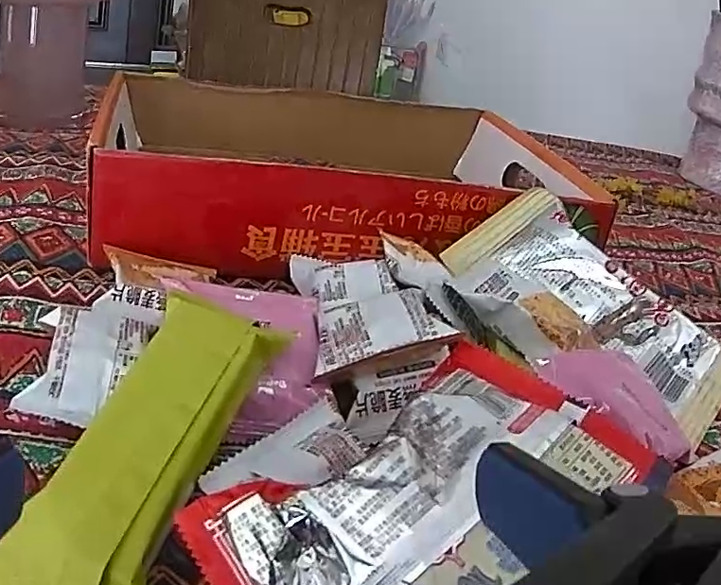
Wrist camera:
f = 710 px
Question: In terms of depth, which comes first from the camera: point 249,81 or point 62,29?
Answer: point 62,29

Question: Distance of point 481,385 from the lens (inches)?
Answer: 10.2 inches

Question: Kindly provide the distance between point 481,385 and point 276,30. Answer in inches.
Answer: 47.4 inches

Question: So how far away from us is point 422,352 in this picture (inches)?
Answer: 11.5 inches

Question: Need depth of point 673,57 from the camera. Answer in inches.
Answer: 45.3 inches

